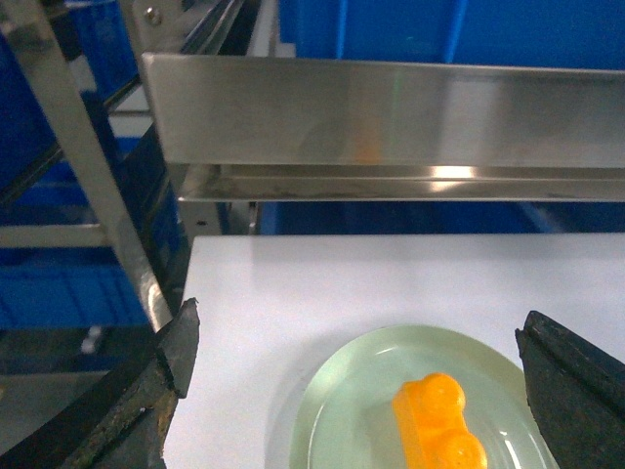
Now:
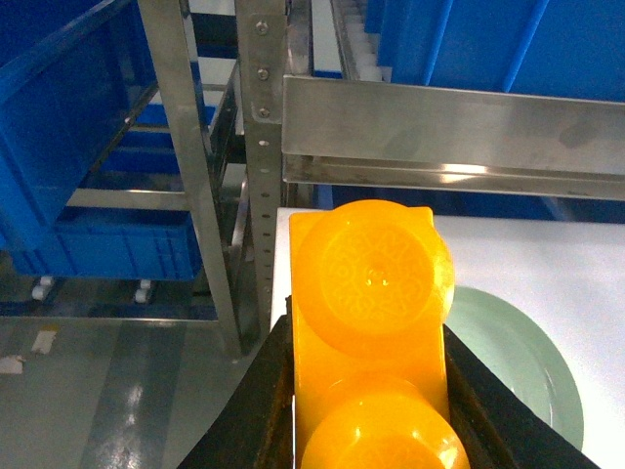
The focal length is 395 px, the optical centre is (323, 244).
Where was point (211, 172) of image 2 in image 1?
[131, 201]
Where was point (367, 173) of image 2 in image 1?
[288, 184]
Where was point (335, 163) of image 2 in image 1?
[247, 174]
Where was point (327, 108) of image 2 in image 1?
[211, 98]
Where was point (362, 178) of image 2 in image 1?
[282, 191]
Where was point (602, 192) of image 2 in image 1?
[591, 193]
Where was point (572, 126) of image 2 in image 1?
[543, 106]
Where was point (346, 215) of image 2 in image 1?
moved
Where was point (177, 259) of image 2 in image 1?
[128, 302]
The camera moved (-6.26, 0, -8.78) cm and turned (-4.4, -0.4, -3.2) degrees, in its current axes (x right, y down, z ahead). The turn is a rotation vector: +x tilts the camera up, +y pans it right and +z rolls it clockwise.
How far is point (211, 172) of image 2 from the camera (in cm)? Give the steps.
In image 1: (131, 201)
Lens distortion: small
Without the rotation = (131, 201) rotated by (4.4, 0.4, 3.2) degrees = (136, 159)
Parallax in x = 136 − 211 = -75 px
Pixels from centre = 136 − 323 = -187 px
Depth = (focal length × move right − pixels from centre × move ahead) ÷ parallax = (395 × (-6.26) − (-187) × (-8.78)) ÷ (-75) = (-2472.7 − 1641.86) ÷ (-75) = -4114.56 ÷ (-75) = 54.9 cm
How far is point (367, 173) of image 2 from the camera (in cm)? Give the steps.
In image 1: (288, 184)
Lens distortion: small
Without the rotation = (288, 184) rotated by (4.4, 0.4, 3.2) degrees = (295, 151)
Parallax in x = 295 − 367 = -72 px
Pixels from centre = 295 − 323 = -28 px
Depth = (focal length × move right − pixels from centre × move ahead) ÷ parallax = (395 × (-6.26) − (-28) × (-8.78)) ÷ (-72) = (-2472.7 − 245.84) ÷ (-72) = -2718.54 ÷ (-72) = 37.8 cm
